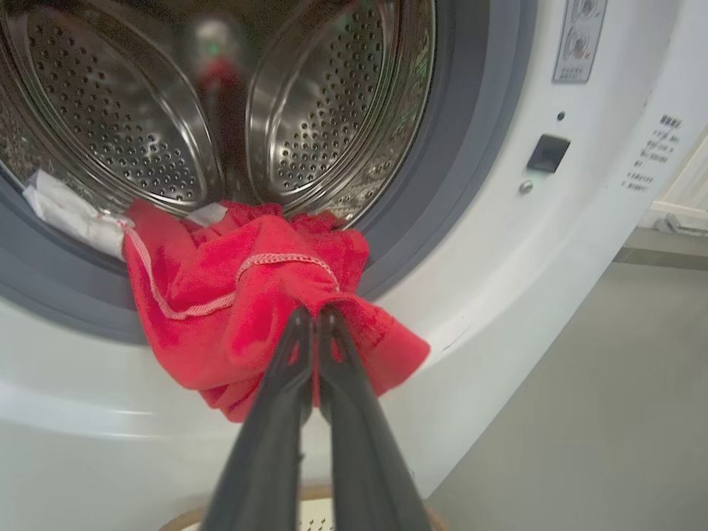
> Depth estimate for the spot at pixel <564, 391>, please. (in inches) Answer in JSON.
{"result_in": 30.2}
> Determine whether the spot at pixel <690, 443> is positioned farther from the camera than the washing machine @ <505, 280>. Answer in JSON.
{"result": true}
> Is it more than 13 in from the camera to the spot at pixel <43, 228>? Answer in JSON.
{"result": false}
